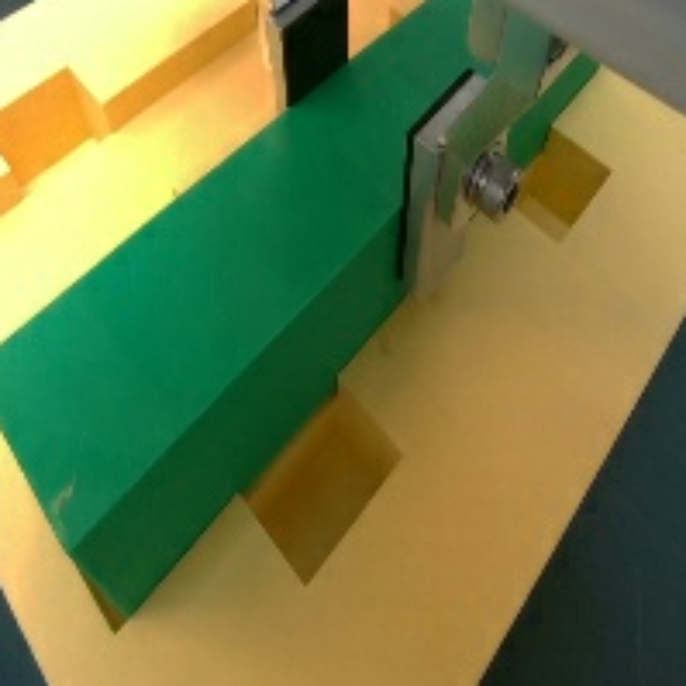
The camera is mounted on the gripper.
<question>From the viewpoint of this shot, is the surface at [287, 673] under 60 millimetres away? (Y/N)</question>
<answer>N</answer>
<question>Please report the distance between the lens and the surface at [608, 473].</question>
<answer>about 18.8 centimetres</answer>
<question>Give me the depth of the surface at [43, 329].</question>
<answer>about 10.3 centimetres</answer>
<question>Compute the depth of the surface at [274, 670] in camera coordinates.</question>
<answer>about 11.1 centimetres</answer>
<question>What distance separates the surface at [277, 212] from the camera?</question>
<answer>about 11.9 centimetres</answer>
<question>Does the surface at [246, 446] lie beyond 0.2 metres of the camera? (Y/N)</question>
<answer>N</answer>
